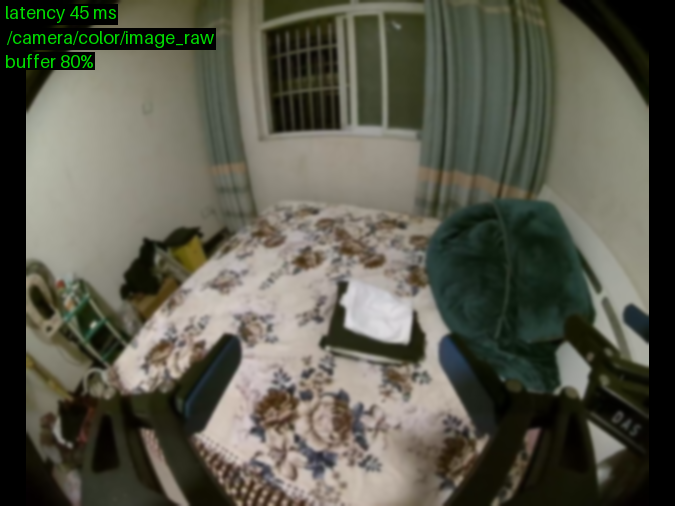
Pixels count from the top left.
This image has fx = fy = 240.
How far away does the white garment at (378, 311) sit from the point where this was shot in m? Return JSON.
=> {"result_m": 0.8}
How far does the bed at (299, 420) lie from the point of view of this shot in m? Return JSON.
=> {"result_m": 0.6}
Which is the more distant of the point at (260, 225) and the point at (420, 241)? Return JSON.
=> {"result": "point at (260, 225)"}
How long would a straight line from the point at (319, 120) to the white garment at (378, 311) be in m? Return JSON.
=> {"result_m": 1.9}
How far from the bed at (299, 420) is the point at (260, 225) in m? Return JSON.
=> {"result_m": 1.3}
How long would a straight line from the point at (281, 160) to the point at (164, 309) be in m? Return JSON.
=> {"result_m": 1.6}
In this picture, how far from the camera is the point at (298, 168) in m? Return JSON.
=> {"result_m": 2.0}
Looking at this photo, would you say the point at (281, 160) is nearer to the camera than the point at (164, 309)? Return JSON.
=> {"result": false}
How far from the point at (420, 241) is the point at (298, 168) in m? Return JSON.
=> {"result_m": 1.3}
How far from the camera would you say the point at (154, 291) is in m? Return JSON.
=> {"result_m": 1.4}
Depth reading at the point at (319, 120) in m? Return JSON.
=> {"result_m": 1.9}
